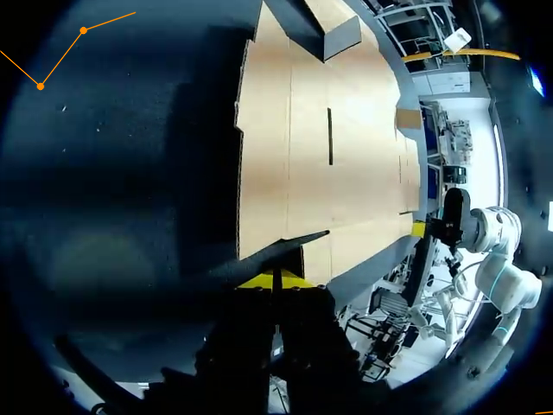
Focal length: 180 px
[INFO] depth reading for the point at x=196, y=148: 7 cm
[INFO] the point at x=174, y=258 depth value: 7 cm
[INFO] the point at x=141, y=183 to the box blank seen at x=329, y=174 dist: 11 cm
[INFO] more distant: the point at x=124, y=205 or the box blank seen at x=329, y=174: the box blank seen at x=329, y=174
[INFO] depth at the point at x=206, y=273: 8 cm
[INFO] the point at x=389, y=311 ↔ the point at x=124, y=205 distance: 219 cm
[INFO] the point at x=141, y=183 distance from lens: 6 cm
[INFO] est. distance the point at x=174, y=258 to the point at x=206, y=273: 2 cm
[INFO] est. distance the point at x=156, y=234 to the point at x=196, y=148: 4 cm
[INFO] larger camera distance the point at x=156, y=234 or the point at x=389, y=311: the point at x=389, y=311
